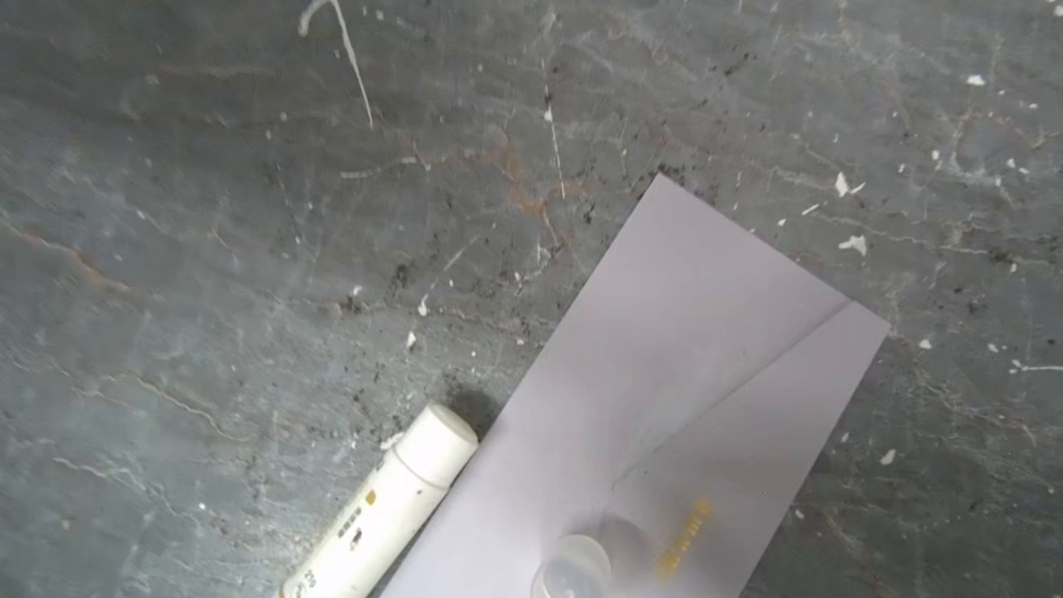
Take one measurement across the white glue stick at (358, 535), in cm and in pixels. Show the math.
True size ≈ 2.3 cm
Edge pixels: (336, 518), (392, 561)
Size in pixels = √((392 − 336)² + (561 − 518)²) = 71 px
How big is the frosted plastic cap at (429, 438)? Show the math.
True size ≈ 2.3 cm
Edge pixels: (411, 423), (463, 467)
Size in pixels = √((463 − 411)² + (467 − 423)²) = 68 px
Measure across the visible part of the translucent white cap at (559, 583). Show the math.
True size ≈ 2.7 cm
Edge pixels: (534, 579), (607, 593)
Size in pixels = √((607 − 534)² + (593 − 579)²) = 74 px
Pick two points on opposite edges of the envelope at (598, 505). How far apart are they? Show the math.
True size ≈ 11.0 cm
Edge pixels: (488, 433), (738, 597)
Size in pixels = √((738 − 488)² + (597 − 433)²) = 299 px
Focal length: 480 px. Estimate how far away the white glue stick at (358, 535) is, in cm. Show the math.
Distance from the camera = focal length × true size ÷ size in pixels = 480 × 2.3 ÷ 71 = 15.5 cm
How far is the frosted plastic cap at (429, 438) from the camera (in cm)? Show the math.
Distance from the camera = focal length × true size ÷ size in pixels = 480 × 2.3 ÷ 68 = 16.2 cm
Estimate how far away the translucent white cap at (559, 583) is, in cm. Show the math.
Distance from the camera = focal length × true size ÷ size in pixels = 480 × 2.7 ÷ 74 = 17.5 cm
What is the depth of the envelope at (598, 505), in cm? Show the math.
Distance from the camera = focal length × true size ÷ size in pixels = 480 × 11.0 ÷ 299 = 17.7 cm
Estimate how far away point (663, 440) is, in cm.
18.5
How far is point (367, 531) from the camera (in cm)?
16.0
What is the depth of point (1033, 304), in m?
0.194
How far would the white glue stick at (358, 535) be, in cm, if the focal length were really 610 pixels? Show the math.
Distance from the camera = focal length × true size ÷ size in pixels = 610 × 2.3 ÷ 71 = 19.8 cm
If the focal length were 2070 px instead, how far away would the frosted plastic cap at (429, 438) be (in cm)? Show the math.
Distance from the camera = focal length × true size ÷ size in pixels = 2070 × 2.3 ÷ 68 = 70.0 cm
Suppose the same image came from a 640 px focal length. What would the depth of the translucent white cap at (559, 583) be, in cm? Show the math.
Distance from the camera = focal length × true size ÷ size in pixels = 640 × 2.7 ÷ 74 = 23.4 cm
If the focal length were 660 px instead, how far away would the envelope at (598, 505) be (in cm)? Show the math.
Distance from the camera = focal length × true size ÷ size in pixels = 660 × 11.0 ÷ 299 = 24.3 cm
